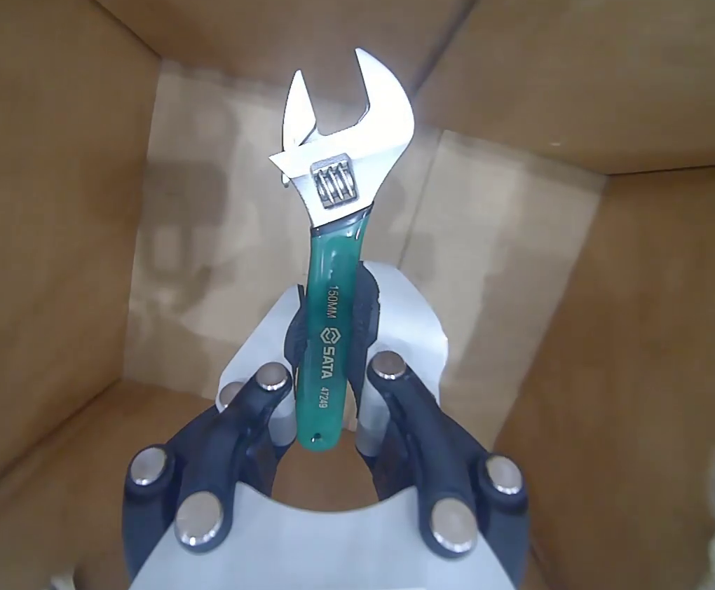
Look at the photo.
Q1. Would you say the adjustable wrench @ (337, 164) sits under 73 mm away from the camera? True or false?
A1. false

Q2. Say whether the point at (183, 312) sits closer to the lens than the point at (360, 162) does. True or false?
A2. false

Q3. distance camera the point at (71, 86)
A rough figure will do.
A3. approx. 127 mm

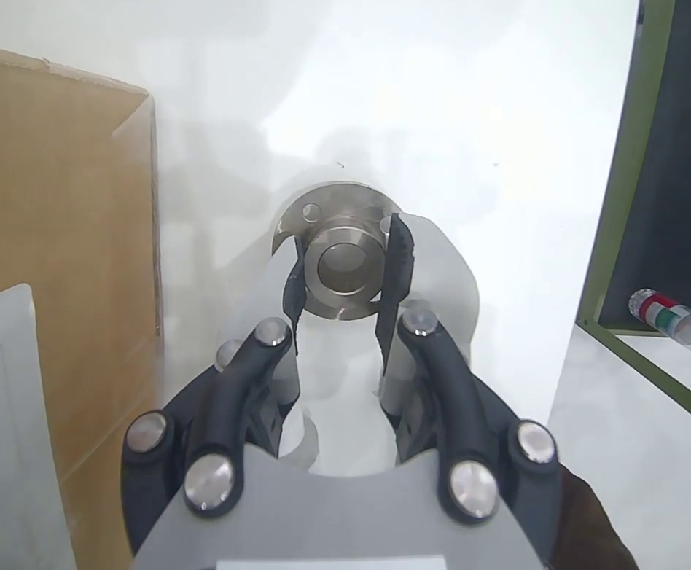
Q4. Would you say the point at (670, 110) sits under 300 mm away from the camera? True or false?
A4. false

Q5. Say whether the point at (296, 292) sits closer to the lens than the metal flange @ (333, 212) does. True or false?
A5. true

Q6. distance camera the point at (306, 30)
A rough figure will do.
A6. approx. 118 mm

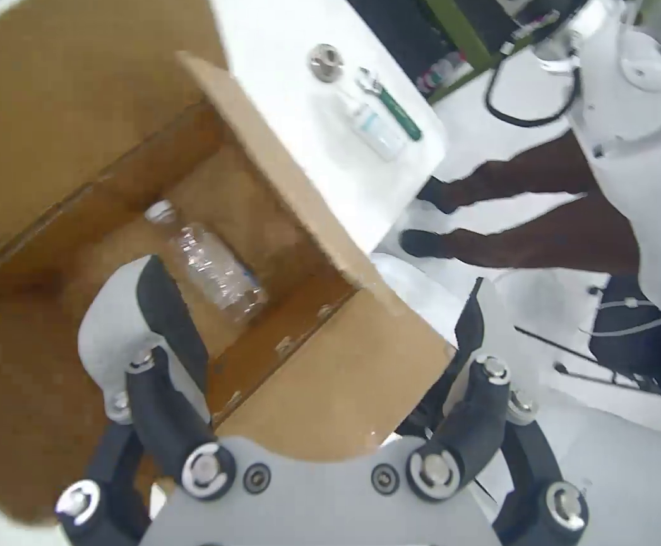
Q7. Would you say the box floor @ (208, 267) sits under 560 mm away from the camera? True or false?
A7. true

Q8. Say whether the point at (562, 522) sits closer to the lens than the point at (374, 83) does. True or false?
A8. true

Q9. distance camera the point at (268, 64)
A rough figure will do.
A9. approx. 431 mm

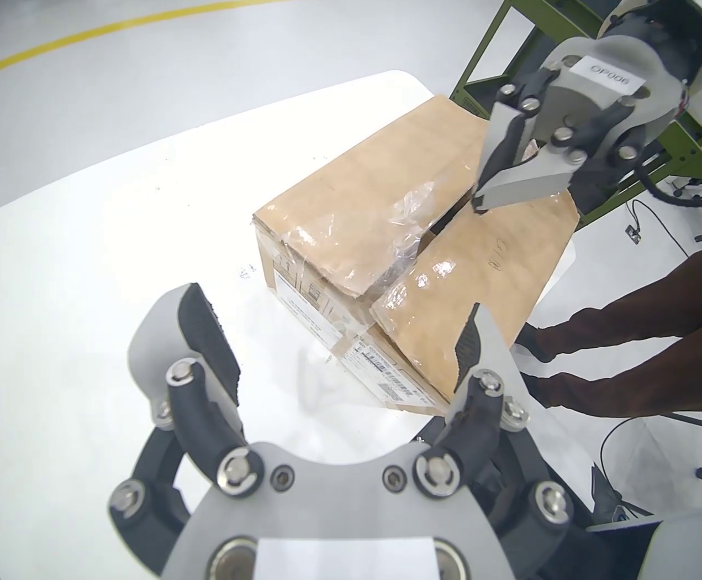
Q10. Would you say the box @ (352, 218) sits under 160 mm away from the camera? True or false?
A10. false

Q11. Say whether the point at (585, 485) sits closer to the lens than the point at (312, 416) does. True or false?
A11. false

Q12. distance camera the point at (258, 392)
A rough figure will do.
A12. approx. 319 mm

